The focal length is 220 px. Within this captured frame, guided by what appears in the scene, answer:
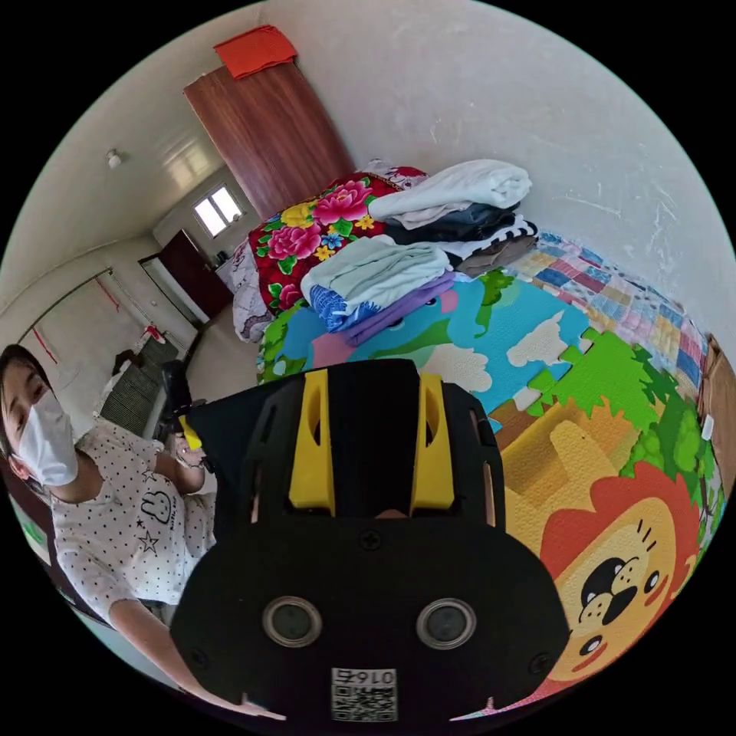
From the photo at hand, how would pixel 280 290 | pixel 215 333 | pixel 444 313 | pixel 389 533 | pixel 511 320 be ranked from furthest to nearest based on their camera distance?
pixel 215 333
pixel 280 290
pixel 444 313
pixel 511 320
pixel 389 533

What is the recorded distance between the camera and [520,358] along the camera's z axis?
328 mm

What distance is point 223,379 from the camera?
2845mm

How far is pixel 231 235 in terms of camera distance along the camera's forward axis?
428.0 centimetres

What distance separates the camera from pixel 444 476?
6.5cm

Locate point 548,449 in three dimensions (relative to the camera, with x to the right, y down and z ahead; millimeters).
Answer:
(243, 103, 222)

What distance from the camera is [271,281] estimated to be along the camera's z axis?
77.1 cm

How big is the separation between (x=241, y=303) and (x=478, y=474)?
98.3 cm

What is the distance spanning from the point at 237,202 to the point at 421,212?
614.6cm

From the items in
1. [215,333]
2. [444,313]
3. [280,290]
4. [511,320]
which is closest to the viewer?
[511,320]

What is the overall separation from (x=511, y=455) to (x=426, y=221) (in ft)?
1.945

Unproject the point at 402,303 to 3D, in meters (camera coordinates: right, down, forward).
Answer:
(0.081, -0.171, 0.508)

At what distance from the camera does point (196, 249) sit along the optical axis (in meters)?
3.928

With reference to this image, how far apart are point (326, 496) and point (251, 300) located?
3.018 ft

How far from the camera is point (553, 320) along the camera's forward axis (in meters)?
0.340

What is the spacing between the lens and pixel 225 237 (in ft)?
13.906

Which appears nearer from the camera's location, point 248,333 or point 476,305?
point 476,305

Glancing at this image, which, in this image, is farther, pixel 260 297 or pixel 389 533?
pixel 260 297

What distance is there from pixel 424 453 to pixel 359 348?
454mm

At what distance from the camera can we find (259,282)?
78.5 centimetres

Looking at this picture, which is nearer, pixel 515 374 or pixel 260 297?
pixel 515 374

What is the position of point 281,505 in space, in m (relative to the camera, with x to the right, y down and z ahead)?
(-0.027, 0.041, 0.056)

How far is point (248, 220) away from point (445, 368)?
636.3cm
